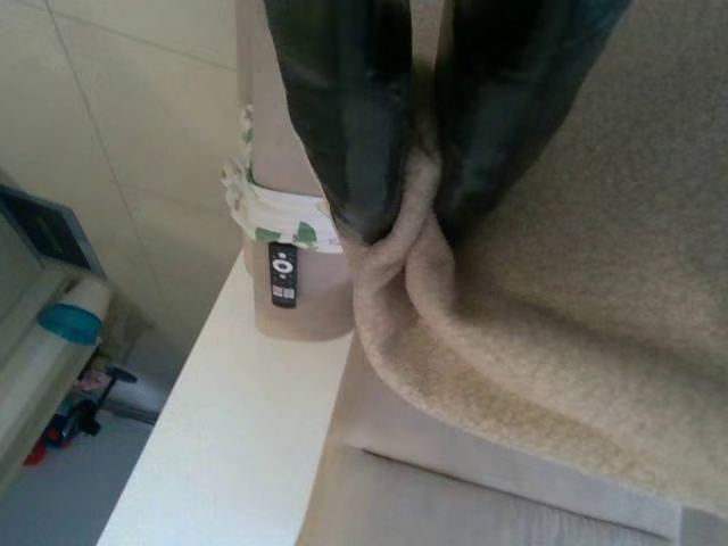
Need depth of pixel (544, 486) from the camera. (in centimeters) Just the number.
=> 69.2
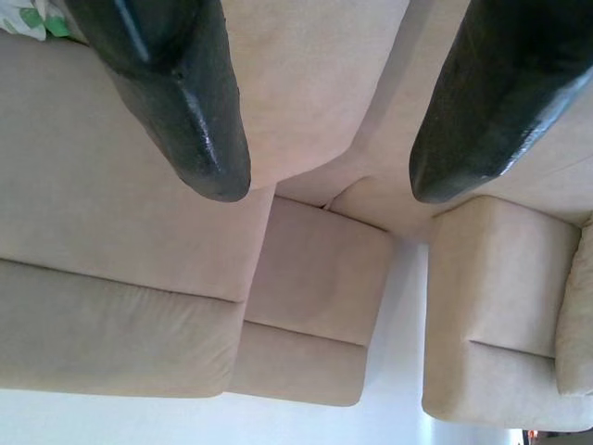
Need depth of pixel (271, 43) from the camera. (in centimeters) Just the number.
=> 40.6
